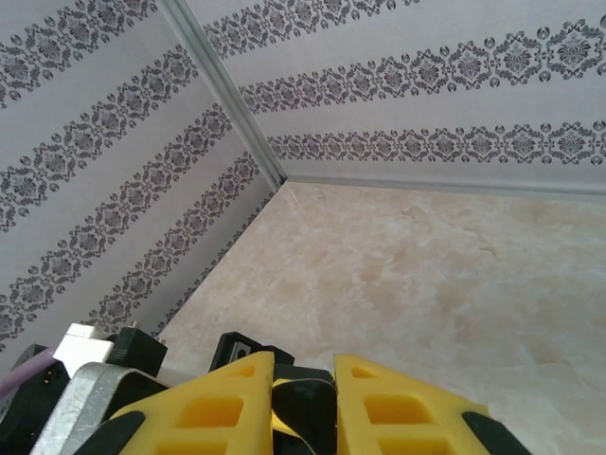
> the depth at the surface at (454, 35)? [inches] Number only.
19.6
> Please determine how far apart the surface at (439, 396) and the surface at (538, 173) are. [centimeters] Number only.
62.2
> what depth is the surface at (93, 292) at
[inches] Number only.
27.3
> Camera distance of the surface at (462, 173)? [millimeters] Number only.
658
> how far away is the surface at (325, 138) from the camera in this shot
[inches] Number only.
31.2
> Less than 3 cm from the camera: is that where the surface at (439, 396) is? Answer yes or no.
no
